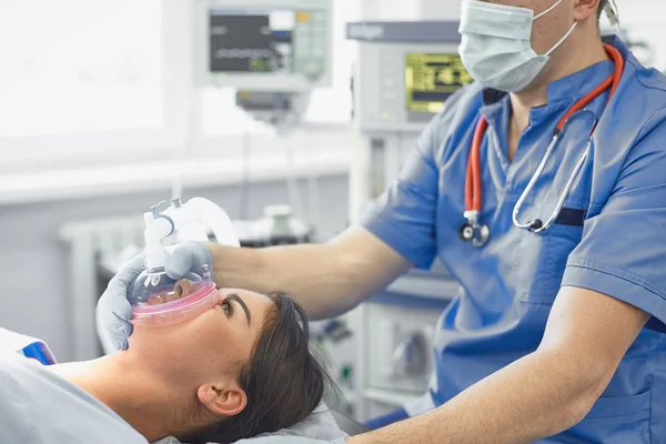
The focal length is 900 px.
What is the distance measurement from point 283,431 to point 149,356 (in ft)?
0.81

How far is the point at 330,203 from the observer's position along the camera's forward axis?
3.77 meters

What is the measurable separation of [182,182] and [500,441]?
2.06m

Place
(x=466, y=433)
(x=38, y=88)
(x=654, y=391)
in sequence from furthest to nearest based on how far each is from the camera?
(x=38, y=88)
(x=654, y=391)
(x=466, y=433)

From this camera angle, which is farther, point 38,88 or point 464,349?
point 38,88

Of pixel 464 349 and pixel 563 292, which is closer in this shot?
pixel 563 292

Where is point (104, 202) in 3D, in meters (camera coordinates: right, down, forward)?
(-0.79, -0.07, 3.13)

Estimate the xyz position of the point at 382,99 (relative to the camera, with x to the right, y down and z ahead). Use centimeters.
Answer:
(13, -32, 232)

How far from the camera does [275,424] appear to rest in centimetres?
146

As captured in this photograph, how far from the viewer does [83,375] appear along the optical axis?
1436 millimetres

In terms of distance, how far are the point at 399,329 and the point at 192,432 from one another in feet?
3.37

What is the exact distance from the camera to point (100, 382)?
4.69ft

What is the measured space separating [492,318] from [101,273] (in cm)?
164

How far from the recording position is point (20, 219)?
2.96 meters

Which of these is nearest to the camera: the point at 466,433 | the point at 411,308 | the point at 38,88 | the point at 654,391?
the point at 466,433

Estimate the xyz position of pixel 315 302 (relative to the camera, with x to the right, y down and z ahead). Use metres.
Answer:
(-0.04, 0.17, 1.89)

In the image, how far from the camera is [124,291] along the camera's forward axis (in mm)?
1473

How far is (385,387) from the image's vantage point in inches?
96.3

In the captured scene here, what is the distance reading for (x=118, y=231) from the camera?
121 inches

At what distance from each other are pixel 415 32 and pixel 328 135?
1671 millimetres

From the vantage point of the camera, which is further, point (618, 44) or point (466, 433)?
point (618, 44)

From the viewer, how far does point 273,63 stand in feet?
9.05

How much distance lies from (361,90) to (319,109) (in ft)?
5.15
